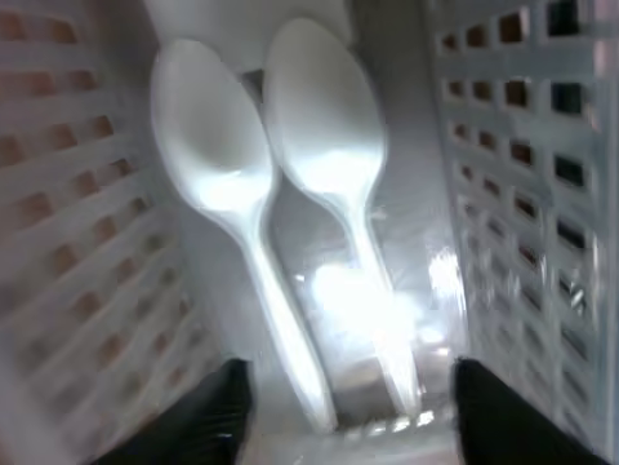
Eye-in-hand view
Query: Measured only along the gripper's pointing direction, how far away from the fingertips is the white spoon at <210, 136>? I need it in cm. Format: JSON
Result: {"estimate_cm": 7.9}
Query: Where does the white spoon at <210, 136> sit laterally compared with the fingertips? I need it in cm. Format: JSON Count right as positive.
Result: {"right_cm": -4.8}
